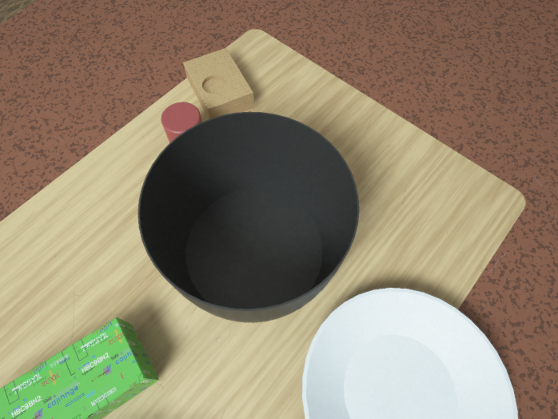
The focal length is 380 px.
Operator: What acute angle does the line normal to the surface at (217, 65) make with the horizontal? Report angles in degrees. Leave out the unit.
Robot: 90
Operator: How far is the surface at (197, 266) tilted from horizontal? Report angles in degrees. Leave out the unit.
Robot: 0
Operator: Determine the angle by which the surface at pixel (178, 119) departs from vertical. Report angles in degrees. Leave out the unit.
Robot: 90
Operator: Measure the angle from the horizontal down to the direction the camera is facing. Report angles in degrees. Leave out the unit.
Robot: 65
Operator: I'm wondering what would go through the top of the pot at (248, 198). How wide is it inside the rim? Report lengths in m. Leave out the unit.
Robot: 0.15
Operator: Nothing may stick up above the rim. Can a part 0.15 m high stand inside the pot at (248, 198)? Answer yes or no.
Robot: No
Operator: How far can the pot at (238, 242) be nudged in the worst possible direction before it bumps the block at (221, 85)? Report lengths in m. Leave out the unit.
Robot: 0.08
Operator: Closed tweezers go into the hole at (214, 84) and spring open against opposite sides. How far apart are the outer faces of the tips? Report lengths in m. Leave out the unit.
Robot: 0.03
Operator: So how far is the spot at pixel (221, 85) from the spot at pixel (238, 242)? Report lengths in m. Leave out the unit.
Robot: 0.18
